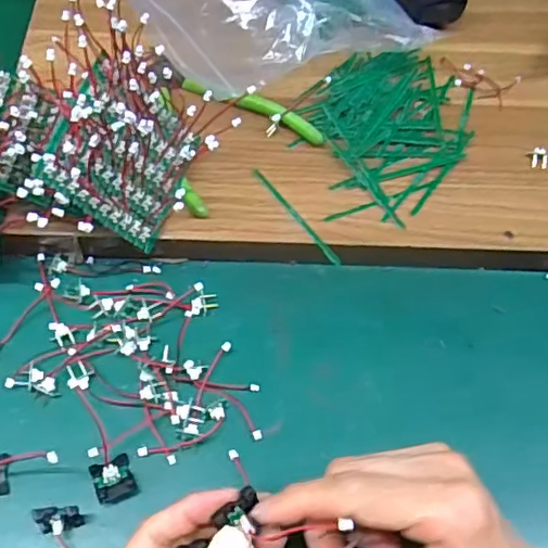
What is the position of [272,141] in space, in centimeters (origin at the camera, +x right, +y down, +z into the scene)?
(-0.1, -9.0, 42.7)

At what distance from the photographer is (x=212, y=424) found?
0.353m

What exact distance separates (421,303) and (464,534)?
186 millimetres

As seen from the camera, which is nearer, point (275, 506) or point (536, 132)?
point (275, 506)

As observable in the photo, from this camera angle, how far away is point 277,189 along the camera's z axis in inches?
16.25

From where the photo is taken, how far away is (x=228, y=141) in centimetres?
42.0

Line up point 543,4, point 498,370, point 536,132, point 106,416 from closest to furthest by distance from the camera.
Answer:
1. point 106,416
2. point 498,370
3. point 536,132
4. point 543,4

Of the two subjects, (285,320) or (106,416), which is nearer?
(106,416)

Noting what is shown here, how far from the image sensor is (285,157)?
42.4 centimetres

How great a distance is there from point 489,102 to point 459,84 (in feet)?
0.085

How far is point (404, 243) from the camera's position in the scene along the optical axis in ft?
1.316

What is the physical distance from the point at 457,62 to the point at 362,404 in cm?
27.3

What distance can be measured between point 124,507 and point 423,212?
0.254 metres

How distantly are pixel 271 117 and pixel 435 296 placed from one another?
16.1 cm

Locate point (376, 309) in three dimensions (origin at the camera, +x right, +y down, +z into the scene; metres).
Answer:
(0.065, 0.023, 0.401)

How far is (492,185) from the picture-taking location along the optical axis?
16.70 inches

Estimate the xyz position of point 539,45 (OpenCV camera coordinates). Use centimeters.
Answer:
(20.7, -17.9, 49.4)

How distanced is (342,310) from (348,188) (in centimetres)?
8.1

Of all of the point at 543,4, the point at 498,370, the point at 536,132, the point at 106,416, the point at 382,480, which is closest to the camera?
the point at 382,480

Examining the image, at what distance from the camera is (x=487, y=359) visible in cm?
39.0

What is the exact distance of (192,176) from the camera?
0.406m

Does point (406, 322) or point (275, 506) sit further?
point (406, 322)

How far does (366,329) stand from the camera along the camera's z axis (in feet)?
1.291
